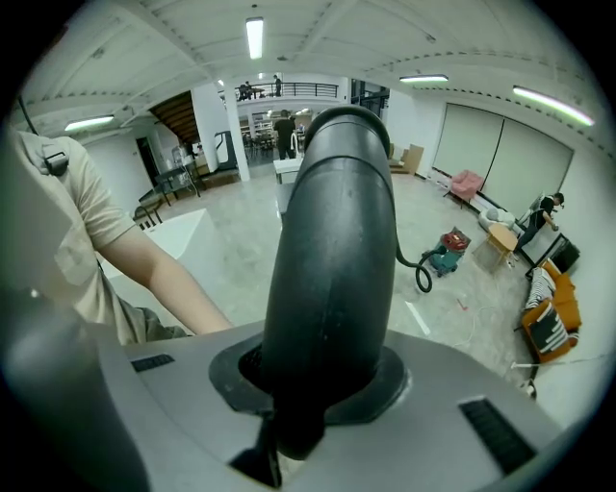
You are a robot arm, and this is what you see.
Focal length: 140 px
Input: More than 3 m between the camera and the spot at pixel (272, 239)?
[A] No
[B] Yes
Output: A
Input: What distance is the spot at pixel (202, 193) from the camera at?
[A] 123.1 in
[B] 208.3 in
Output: A
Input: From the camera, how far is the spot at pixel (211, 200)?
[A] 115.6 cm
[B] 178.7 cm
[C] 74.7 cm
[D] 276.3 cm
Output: D
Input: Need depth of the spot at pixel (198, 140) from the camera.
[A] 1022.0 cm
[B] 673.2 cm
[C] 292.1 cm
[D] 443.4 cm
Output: C
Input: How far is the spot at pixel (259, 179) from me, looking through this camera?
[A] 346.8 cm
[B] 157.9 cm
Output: A
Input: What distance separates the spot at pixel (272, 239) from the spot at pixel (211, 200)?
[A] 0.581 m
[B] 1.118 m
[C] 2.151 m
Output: C
